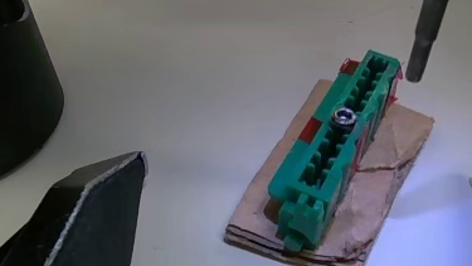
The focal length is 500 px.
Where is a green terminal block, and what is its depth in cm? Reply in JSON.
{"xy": [310, 182], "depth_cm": 9.6}
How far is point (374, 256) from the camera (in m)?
0.095
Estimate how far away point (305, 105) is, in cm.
12.1
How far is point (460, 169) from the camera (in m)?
0.108
